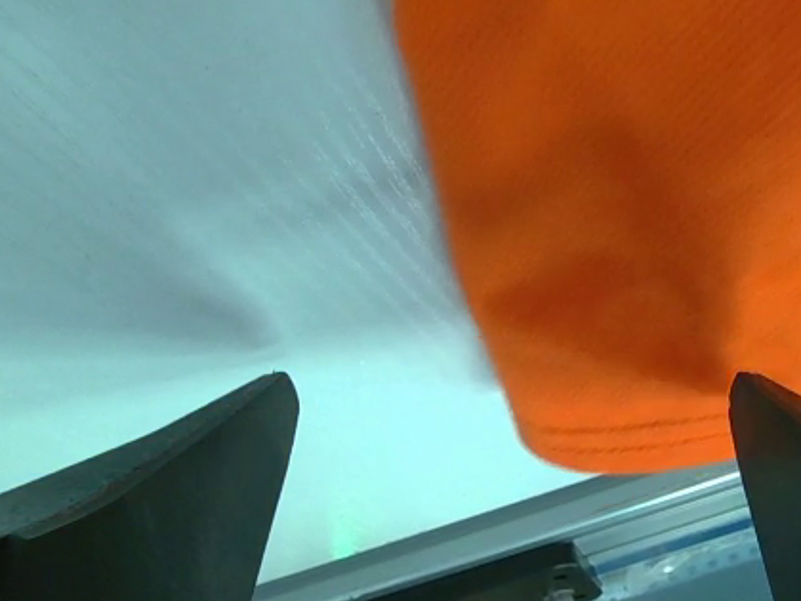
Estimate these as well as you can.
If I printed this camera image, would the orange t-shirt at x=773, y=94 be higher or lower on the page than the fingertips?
Higher
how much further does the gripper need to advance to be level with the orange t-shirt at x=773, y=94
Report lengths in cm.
1.8 centimeters
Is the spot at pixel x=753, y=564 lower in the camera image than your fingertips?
Yes
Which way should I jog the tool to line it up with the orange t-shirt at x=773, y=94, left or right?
Right
